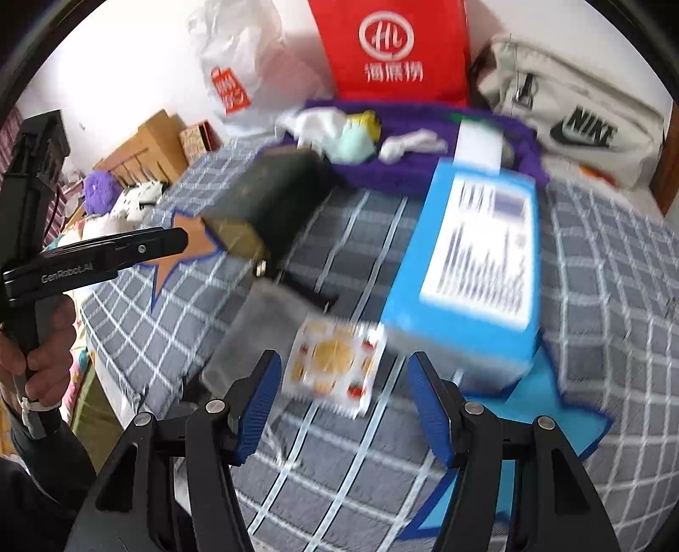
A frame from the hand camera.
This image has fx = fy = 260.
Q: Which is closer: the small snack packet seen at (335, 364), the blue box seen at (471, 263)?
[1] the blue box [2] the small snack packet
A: [1] the blue box
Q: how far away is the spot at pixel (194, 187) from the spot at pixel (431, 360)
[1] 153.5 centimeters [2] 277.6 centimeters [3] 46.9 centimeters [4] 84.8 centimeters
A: [3] 46.9 centimeters
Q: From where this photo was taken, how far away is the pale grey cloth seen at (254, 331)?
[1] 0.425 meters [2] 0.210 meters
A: [2] 0.210 meters
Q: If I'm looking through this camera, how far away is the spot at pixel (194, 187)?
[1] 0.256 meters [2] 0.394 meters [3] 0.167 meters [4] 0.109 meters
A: [2] 0.394 meters
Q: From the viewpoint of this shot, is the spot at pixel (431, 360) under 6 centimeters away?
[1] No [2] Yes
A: [1] No
